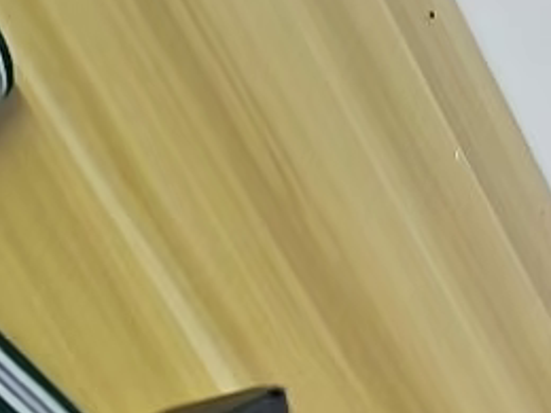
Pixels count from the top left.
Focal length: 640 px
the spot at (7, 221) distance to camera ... 0.202 m
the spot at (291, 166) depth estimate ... 0.322 m
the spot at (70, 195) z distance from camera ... 0.222 m
